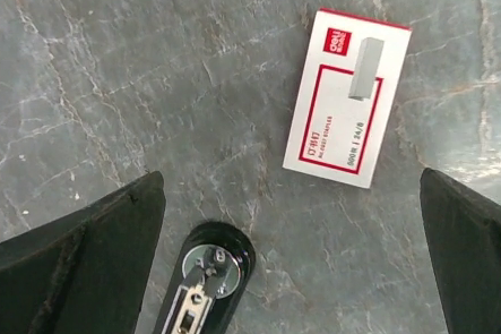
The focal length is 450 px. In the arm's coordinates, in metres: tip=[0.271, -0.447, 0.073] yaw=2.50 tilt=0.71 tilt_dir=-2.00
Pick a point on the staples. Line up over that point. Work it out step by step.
Staples: at (347, 97)
Where the gripper would land: (310, 150)
Error right in the picture ≈ 0.016 m
Error up in the picture ≈ 0.023 m
Picture right, in the arm's axes = (cos(yaw), sin(yaw)) = (cos(2.50), sin(2.50)) = (-0.801, 0.598)
Picture up, in the arm's axes = (-sin(yaw), cos(yaw)) = (-0.598, -0.801)
Move = error right × picture right + error up × picture up = 0.016 × (-0.801, 0.598) + 0.023 × (-0.598, -0.801) = (-0.027, -0.009) m
Goal = tip + move = (0.271, -0.447) + (-0.027, -0.009) = (0.244, -0.456) m
Distance to move = √((-0.027)² + (-0.009)²) = 0.028 m
Lined up to begin with (within 0.02 m)? 0.028 ≥ 0.02, so no
